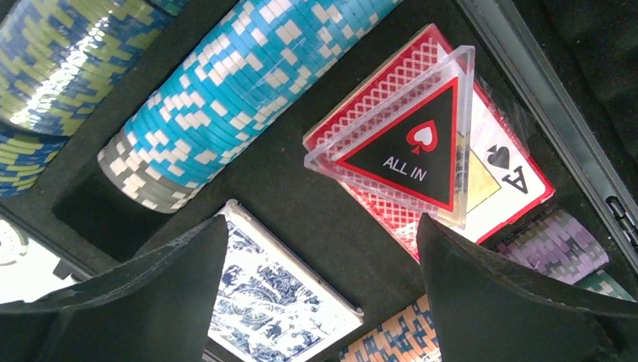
Question: camera to the surface at column 531, row 280 longer than camera to the surface at column 284, row 284? Write 1 for yes and 0 for no.
Answer: 0

Question: What's the straight distance from the surface at column 475, row 30 over to the surface at column 507, row 126? A rough figure will do. Answer in a sentence.
Answer: The actual distance between the surface at column 475, row 30 and the surface at column 507, row 126 is close to 4 centimeters.

Question: The surface at column 475, row 30 — depth? A rough figure will do. Answer in a sentence.
Answer: From where the picture was taken, the surface at column 475, row 30 is about 14 centimeters away.

Question: please estimate depth for the surface at column 288, row 17
A rough figure will do. Answer in a sentence.
Answer: The surface at column 288, row 17 sits 12 centimeters from the camera.

Question: Give me the range from the camera to the surface at column 507, row 126. A rough figure will do. Answer in a sentence.
Answer: The range from the camera to the surface at column 507, row 126 is 14 centimeters.

Question: Which is further off, the surface at column 351, row 71 or the surface at column 473, row 253? Answer in a sentence.
Answer: As for the surface at column 351, row 71 and the surface at column 473, row 253, the farther away is the surface at column 351, row 71.

Question: Can you estimate how far the surface at column 531, row 280 is from the surface at column 473, row 253? A rough figure will do. Answer in a sentence.
Answer: A string stretched from the surface at column 473, row 253 to the surface at column 531, row 280 would measure 2 centimeters.

